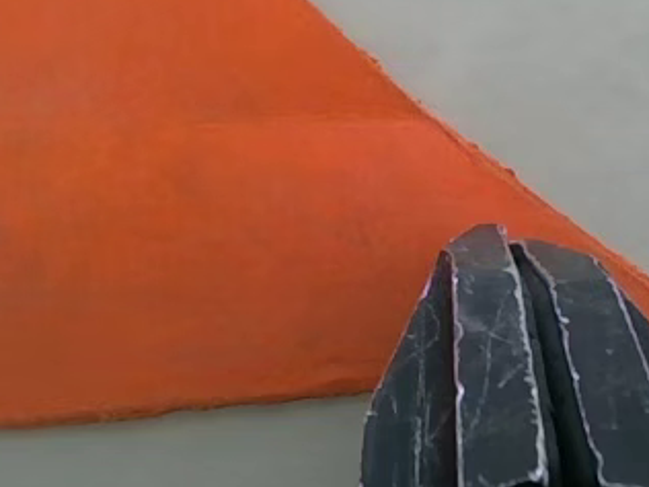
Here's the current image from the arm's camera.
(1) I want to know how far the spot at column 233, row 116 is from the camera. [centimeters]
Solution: 11.8 cm
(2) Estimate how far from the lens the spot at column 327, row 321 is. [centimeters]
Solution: 10.2 cm
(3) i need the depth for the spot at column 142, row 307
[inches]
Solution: 4.1 in
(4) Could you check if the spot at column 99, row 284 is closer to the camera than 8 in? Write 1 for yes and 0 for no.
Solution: 1
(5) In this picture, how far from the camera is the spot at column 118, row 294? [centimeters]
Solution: 10.5 cm
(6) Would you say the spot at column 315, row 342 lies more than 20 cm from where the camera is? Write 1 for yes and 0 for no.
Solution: 0
